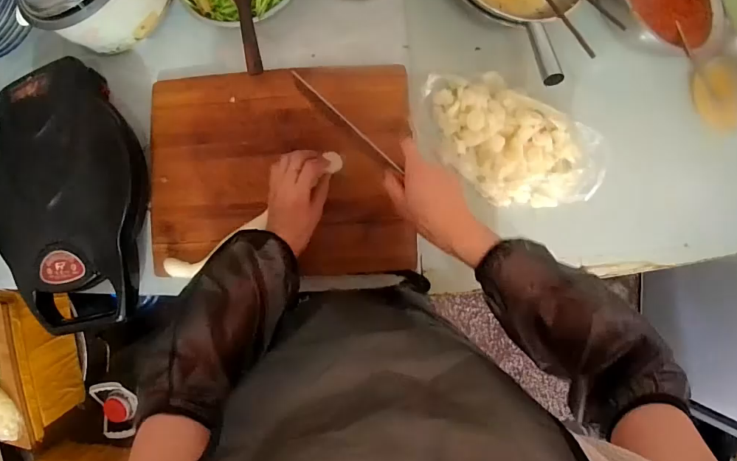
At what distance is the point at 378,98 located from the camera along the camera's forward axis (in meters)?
0.626

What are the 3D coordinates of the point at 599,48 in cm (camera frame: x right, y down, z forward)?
(40.7, -30.8, 66.9)

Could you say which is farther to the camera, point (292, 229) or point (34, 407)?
point (34, 407)

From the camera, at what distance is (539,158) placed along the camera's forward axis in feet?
2.086

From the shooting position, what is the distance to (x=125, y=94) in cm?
63.0

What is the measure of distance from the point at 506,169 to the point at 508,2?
26.6 centimetres

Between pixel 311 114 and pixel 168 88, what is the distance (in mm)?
226

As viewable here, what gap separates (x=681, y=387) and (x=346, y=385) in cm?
28.2

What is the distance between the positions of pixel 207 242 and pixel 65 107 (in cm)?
28.9

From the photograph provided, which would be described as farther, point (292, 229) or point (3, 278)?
point (3, 278)

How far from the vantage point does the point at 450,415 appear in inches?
11.09

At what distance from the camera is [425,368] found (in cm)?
33.9

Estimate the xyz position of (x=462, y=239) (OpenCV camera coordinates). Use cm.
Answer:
(9.7, 1.0, 46.4)

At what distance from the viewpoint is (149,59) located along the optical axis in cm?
62.7

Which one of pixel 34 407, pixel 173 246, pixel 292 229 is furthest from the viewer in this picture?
pixel 34 407

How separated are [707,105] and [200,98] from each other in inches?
35.37

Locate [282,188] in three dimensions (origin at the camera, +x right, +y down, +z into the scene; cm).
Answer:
(-10.6, -5.2, 55.3)

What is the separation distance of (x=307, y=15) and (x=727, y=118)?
811 mm

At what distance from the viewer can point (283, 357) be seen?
376 mm

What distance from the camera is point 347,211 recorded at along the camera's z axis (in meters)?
0.628

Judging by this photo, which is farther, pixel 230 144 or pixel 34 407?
pixel 34 407

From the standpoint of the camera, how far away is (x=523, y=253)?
42.0 centimetres

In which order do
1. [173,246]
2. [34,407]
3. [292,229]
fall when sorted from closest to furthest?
[292,229]
[173,246]
[34,407]
